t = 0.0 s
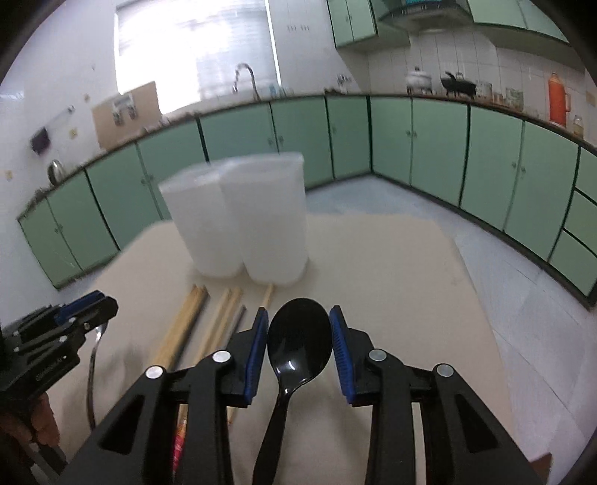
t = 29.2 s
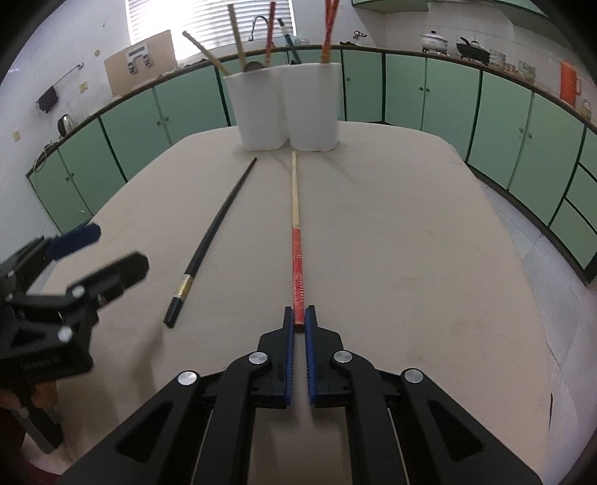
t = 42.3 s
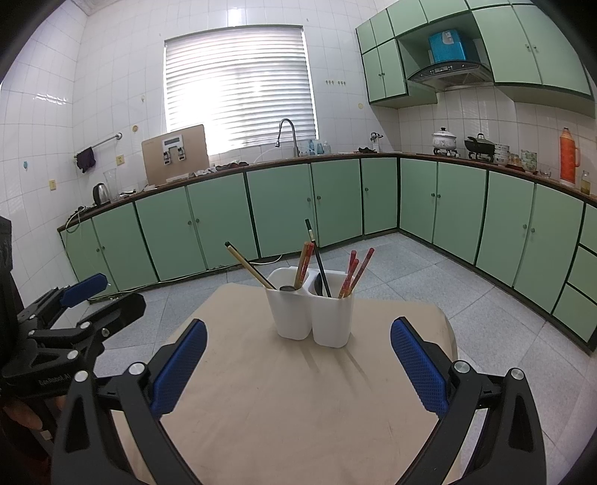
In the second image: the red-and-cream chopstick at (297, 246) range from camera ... 16 centimetres
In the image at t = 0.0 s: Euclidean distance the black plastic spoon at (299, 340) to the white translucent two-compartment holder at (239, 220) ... 13 centimetres
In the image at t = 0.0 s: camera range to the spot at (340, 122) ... 160 centimetres
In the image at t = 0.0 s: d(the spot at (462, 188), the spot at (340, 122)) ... 106 centimetres
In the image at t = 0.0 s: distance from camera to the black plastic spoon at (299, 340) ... 10 centimetres
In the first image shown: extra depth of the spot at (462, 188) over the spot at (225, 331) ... 96 centimetres
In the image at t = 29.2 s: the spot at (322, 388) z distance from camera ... 7 centimetres
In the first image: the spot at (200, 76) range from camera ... 138 centimetres
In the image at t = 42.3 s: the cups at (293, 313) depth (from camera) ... 38 centimetres
